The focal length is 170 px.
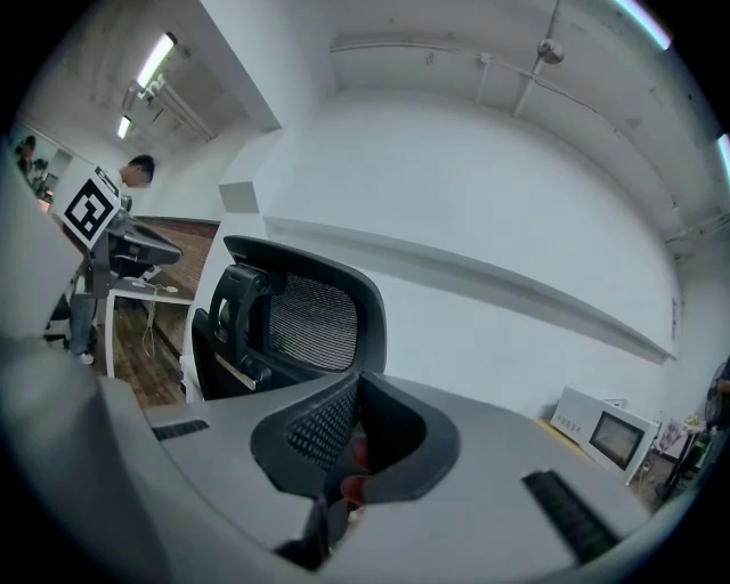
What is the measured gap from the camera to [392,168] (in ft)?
2.956

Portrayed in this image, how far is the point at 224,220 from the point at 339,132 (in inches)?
43.09

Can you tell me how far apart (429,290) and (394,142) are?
1.008 metres

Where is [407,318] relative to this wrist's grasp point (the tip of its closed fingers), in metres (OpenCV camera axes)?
(0.235, 0.103, 0.805)

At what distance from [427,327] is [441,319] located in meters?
0.093

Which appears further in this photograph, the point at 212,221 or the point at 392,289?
the point at 212,221

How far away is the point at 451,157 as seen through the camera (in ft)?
2.816

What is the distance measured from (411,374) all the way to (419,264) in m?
0.616

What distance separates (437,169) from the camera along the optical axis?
85.9 cm

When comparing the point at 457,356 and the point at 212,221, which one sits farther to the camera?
the point at 212,221

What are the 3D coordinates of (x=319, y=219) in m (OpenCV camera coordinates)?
(-0.261, -0.402, 0.921)

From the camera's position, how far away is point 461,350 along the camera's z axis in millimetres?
839

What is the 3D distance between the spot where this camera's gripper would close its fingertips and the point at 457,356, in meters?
0.942

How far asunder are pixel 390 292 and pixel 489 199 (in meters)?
0.793

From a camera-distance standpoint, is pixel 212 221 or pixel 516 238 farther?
pixel 212 221

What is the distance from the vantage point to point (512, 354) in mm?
781

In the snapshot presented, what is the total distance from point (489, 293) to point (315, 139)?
5.323 feet

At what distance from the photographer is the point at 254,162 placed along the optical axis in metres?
0.866

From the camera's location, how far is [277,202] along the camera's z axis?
0.993 m

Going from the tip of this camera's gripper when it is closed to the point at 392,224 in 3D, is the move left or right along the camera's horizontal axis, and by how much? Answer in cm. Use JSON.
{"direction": "right", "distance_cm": 14.7}

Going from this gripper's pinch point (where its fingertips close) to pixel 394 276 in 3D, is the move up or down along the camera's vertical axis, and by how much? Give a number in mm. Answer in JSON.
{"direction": "up", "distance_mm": 130}

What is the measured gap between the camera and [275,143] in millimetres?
874

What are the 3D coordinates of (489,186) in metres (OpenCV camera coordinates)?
(0.733, -0.613, 0.795)

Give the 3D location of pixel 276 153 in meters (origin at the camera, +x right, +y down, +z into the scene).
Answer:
(-0.601, -0.923, 0.903)

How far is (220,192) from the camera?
94.0 cm
